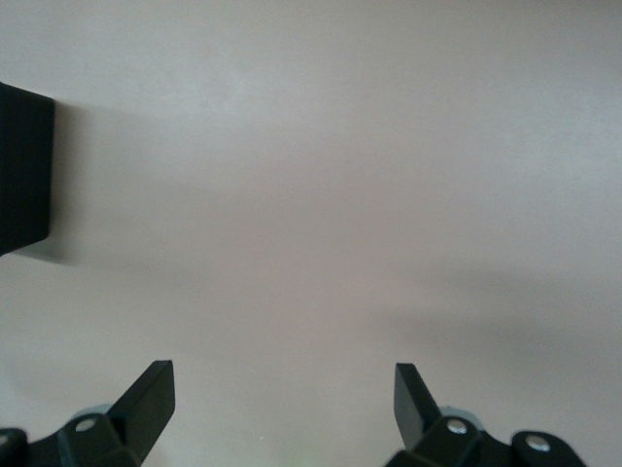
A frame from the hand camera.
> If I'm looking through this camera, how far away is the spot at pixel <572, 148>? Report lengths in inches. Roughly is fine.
19in
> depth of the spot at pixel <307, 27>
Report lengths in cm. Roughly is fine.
50cm
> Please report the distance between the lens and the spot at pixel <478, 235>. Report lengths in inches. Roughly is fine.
21in
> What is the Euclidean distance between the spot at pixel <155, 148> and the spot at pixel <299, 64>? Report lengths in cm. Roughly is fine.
24cm
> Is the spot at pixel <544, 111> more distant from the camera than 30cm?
Yes
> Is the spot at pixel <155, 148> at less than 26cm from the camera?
No
